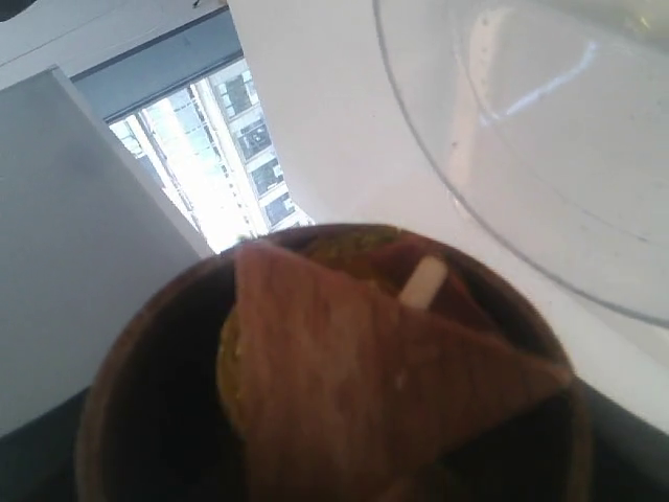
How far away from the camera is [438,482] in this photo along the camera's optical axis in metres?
0.064

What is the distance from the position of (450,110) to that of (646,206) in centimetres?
12.8

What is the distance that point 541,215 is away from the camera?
320mm

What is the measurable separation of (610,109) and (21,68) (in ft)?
6.856

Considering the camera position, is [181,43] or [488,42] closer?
[488,42]

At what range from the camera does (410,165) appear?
41.6 centimetres

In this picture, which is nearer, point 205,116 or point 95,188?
point 95,188

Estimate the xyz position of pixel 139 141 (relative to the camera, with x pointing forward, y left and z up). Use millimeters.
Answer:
(2310, 865, 384)

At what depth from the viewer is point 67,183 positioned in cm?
139.9

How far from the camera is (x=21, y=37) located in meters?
1.931

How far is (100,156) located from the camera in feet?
4.832

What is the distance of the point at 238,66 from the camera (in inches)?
92.85

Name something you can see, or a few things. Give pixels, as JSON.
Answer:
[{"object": "brown cup", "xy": [157, 392]}]

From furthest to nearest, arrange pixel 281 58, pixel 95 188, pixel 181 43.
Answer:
1. pixel 181 43
2. pixel 95 188
3. pixel 281 58

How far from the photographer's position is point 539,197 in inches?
12.22

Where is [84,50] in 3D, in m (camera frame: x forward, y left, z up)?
(1.936, 0.928, 0.659)

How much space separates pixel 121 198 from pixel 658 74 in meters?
1.339

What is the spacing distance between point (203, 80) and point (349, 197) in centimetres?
192.3
